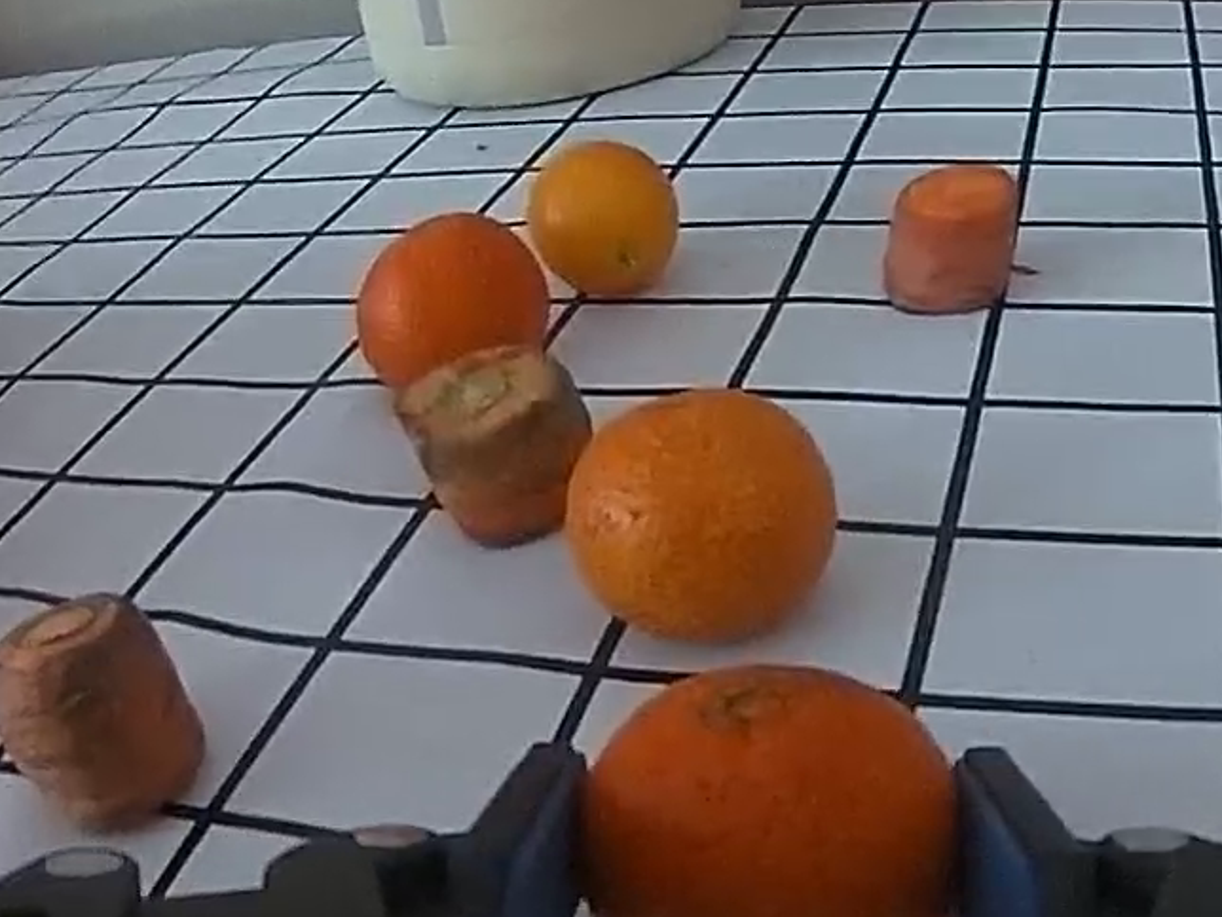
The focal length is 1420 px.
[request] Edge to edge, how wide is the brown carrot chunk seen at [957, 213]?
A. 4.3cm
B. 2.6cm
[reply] B
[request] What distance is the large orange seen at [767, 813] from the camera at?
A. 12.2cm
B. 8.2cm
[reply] A
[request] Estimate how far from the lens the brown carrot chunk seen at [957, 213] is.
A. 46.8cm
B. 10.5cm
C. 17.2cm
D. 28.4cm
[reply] D
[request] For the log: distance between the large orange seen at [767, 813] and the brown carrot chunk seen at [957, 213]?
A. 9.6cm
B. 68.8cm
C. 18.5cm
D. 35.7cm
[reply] C
